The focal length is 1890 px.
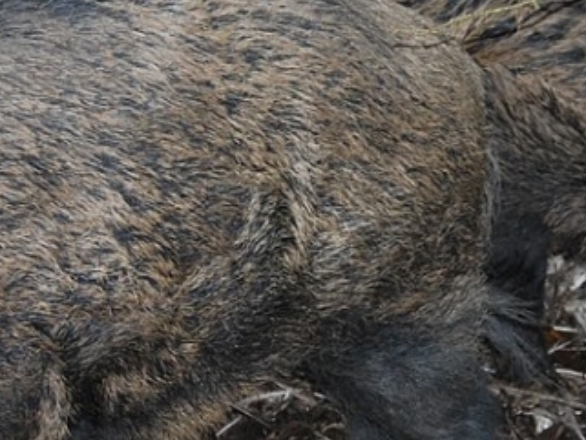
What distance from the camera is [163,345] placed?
4.12 m

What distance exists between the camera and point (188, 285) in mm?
4080

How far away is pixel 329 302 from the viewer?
4.33 metres

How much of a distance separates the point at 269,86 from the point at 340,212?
33cm

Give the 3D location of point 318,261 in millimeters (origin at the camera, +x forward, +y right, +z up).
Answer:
(4249, 57, -94)

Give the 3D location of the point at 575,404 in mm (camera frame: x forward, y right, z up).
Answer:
(5687, 845, -550)

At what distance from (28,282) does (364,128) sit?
871 millimetres

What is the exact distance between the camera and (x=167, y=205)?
400 cm

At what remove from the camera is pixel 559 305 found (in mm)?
6154

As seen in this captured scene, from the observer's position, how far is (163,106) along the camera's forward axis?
4.03m

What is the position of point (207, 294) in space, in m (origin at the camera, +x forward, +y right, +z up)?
(4.12, -0.19, -0.16)

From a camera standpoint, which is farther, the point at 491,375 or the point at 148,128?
the point at 491,375

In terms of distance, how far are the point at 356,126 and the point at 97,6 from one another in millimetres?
637

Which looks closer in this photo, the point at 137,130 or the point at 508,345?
the point at 137,130

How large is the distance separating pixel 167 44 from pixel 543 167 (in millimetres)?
1630

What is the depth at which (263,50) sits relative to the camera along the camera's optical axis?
4.20 meters

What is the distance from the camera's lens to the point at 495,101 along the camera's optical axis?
17.5 feet

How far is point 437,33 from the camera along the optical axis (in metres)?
4.63

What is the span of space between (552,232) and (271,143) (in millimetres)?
1667

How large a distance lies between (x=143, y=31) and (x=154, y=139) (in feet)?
0.85

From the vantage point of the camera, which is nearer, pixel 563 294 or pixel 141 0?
pixel 141 0
